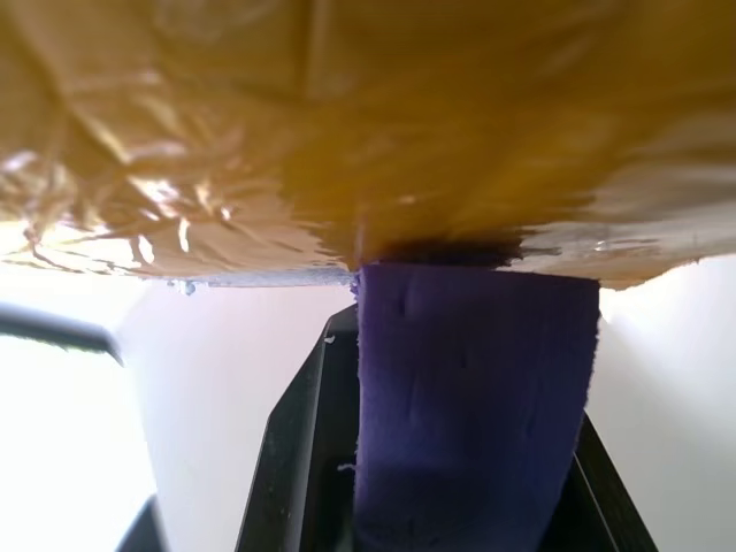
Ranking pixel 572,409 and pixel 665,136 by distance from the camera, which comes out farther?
pixel 572,409

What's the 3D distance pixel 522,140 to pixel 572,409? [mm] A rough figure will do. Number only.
36

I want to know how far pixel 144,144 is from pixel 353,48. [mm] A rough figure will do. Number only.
18

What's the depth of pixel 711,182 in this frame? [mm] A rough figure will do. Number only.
37

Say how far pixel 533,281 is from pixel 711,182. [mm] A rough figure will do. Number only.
23

